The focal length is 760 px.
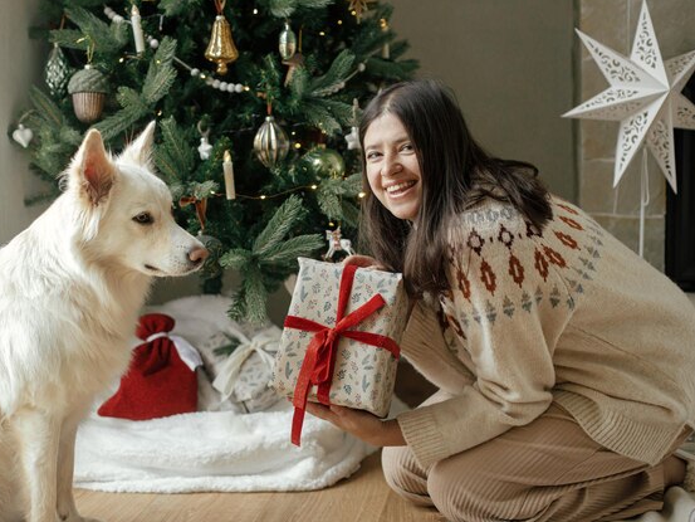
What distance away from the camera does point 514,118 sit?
3.40 metres

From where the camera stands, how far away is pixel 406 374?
3.25 meters

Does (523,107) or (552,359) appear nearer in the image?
(552,359)

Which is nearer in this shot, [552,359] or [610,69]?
[552,359]

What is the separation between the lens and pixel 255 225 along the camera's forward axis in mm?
2317

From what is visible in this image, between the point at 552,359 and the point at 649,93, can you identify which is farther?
the point at 649,93

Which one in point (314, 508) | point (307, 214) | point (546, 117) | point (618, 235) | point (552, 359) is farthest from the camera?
point (546, 117)

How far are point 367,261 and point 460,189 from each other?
0.93 feet

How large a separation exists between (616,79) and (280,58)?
104cm

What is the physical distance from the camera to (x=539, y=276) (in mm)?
1479

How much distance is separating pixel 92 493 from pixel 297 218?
946mm

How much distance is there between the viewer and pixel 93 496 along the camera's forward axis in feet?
6.75

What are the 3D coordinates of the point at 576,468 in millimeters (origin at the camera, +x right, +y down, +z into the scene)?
(488, 443, 1633)

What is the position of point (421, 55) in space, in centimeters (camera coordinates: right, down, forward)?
(33, -91, 337)

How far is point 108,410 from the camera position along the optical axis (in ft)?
7.48

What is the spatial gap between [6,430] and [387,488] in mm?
1003

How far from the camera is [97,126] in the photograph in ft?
7.27

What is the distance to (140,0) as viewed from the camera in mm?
2293

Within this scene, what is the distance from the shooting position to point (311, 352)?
1.55 metres

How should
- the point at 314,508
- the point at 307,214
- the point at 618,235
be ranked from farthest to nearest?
1. the point at 618,235
2. the point at 307,214
3. the point at 314,508

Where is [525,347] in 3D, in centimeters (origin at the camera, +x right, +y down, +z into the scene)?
(35, 17, 150)

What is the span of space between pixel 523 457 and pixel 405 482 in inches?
15.6

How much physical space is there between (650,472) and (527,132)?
1991 mm
